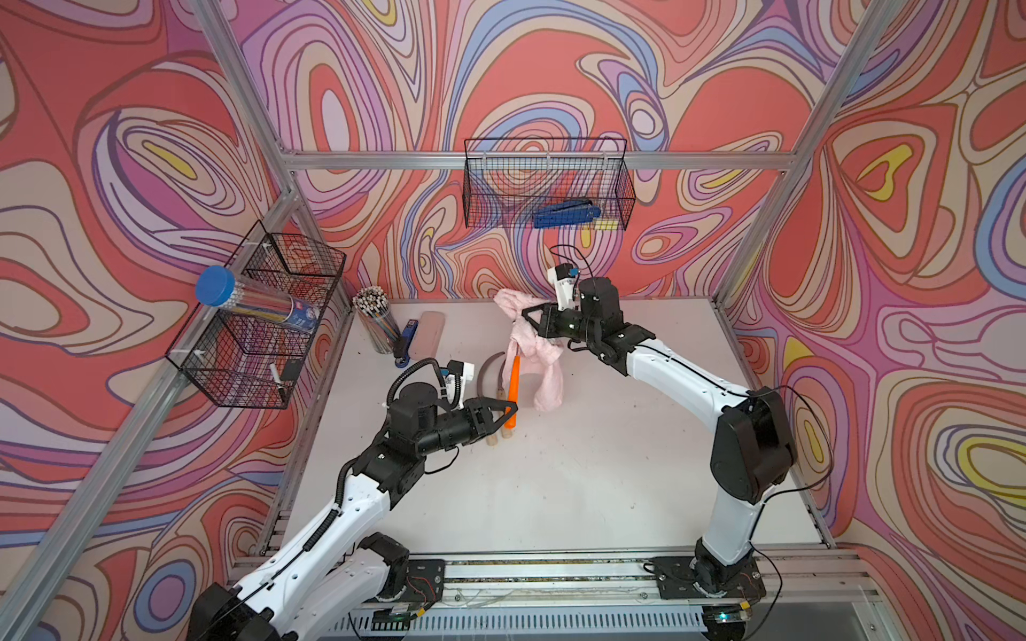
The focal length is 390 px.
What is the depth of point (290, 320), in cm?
74.5
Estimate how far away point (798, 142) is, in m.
0.889
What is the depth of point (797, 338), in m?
0.924
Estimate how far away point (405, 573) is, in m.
0.681
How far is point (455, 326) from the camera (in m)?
1.160
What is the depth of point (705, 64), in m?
0.793
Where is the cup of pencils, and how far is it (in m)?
(372, 304), 0.966 m
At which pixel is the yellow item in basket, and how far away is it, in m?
(601, 224), 0.857 m
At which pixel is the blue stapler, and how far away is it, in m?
(410, 325), 1.116 m
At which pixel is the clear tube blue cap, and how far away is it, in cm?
(216, 285), 63.5 cm
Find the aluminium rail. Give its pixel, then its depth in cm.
(577, 596), 74.2 cm
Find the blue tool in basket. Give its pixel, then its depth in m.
(576, 212), 0.927 m
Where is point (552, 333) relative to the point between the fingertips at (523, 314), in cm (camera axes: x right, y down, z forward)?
5.6, 4.2, -7.9
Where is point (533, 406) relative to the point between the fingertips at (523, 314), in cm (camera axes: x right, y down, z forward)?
2.2, 20.6, 4.0
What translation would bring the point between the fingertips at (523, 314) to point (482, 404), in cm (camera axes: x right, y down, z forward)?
-7.3, 16.5, -17.7
